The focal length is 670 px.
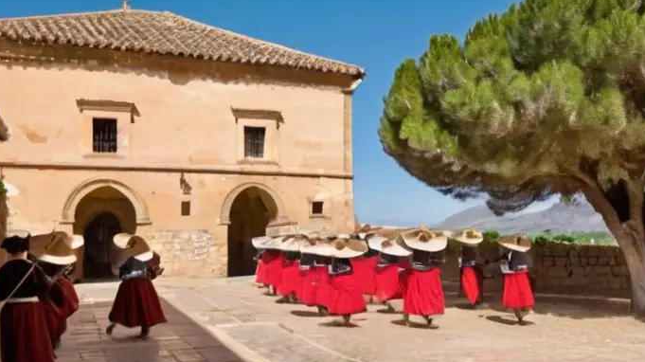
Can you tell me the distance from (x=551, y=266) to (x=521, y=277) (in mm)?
7066

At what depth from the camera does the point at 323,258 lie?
487 inches

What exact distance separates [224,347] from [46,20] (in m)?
18.1

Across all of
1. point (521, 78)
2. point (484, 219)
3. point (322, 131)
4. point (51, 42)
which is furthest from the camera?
point (484, 219)

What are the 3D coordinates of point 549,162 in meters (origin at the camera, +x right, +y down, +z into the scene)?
(4.07, -0.33, 11.92)

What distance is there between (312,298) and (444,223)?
44488mm

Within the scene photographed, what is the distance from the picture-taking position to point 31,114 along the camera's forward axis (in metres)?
21.1

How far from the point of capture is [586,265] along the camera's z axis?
60.2 feet

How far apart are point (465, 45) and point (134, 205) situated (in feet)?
41.7

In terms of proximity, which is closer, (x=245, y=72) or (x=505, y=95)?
(x=505, y=95)

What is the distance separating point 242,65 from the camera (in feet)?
76.9

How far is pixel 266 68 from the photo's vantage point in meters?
23.8

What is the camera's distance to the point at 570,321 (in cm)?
1246

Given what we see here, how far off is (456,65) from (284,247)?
17.9 ft

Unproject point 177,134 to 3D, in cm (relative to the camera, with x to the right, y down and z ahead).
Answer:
(-486, -157, 2267)

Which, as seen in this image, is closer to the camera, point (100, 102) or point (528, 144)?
point (528, 144)

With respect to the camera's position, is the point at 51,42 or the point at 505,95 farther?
the point at 51,42

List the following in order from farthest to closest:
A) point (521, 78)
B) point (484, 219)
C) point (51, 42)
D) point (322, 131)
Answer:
point (484, 219) > point (322, 131) > point (51, 42) > point (521, 78)

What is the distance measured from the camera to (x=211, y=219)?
22.7 metres

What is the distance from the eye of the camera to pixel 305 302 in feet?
43.8

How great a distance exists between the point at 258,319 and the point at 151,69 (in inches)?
502

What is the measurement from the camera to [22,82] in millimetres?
20973

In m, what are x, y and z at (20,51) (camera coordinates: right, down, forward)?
(-9.25, -3.96, 20.85)
